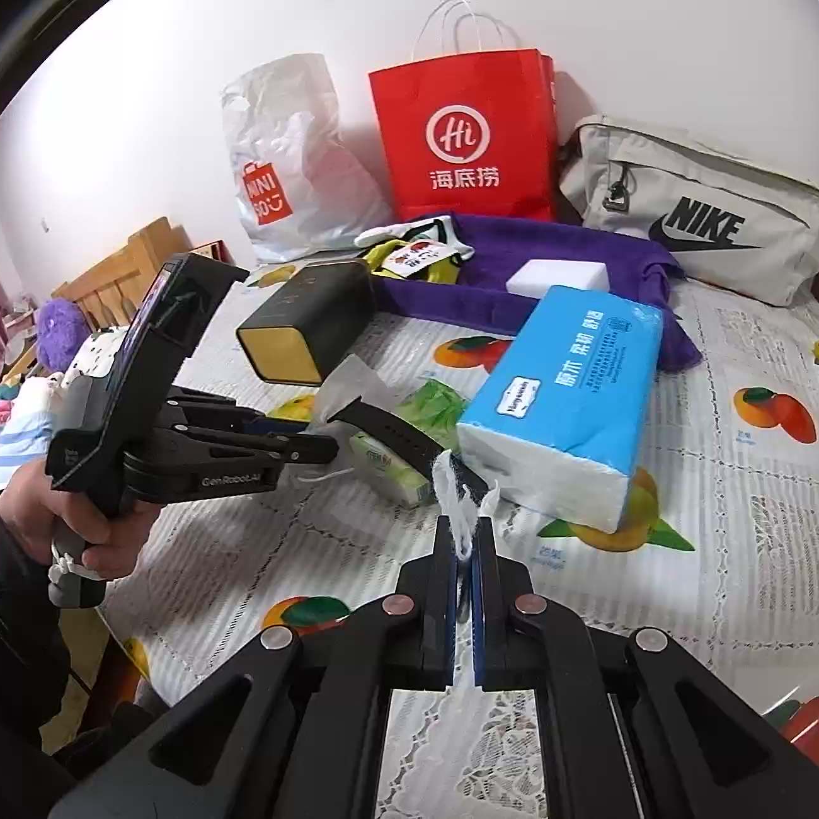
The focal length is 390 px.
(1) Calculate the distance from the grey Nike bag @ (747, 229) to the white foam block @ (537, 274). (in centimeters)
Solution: ~27.2 centimeters
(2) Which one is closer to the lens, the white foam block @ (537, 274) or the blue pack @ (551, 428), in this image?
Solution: the blue pack
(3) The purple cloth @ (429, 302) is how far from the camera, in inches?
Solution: ~13.6 inches
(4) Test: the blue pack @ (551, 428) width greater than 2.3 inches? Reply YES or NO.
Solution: YES
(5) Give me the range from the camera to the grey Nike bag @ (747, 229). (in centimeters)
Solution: ~31.0 centimeters
